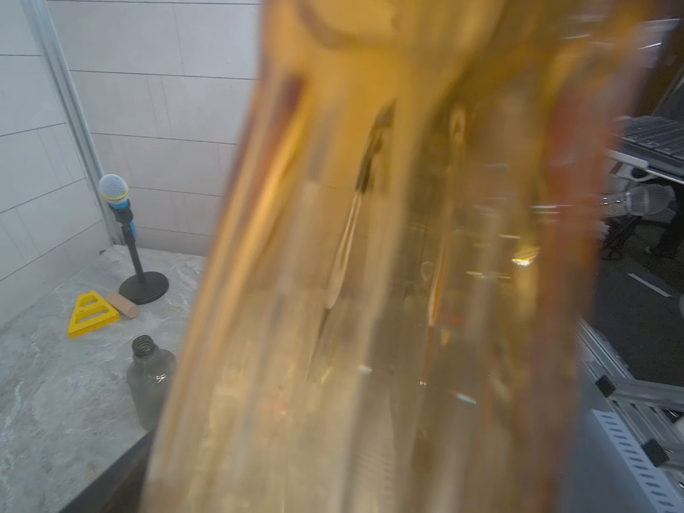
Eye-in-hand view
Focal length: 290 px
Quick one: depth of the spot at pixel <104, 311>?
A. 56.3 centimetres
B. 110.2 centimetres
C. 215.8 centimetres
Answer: A. 56.3 centimetres
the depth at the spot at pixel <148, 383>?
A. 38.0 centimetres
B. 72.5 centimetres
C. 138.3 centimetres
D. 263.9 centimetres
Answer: A. 38.0 centimetres
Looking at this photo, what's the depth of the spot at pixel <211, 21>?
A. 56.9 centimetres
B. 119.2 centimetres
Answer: A. 56.9 centimetres
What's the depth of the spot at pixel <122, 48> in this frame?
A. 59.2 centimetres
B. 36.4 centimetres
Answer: A. 59.2 centimetres
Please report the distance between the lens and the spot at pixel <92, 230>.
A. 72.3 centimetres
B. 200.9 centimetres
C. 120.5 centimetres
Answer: A. 72.3 centimetres
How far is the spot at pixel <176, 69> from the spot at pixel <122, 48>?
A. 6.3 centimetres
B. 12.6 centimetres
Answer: B. 12.6 centimetres
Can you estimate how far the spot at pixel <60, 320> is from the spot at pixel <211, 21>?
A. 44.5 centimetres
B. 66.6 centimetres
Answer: B. 66.6 centimetres
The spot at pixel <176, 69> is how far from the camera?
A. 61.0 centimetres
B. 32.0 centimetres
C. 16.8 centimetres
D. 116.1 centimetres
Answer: A. 61.0 centimetres
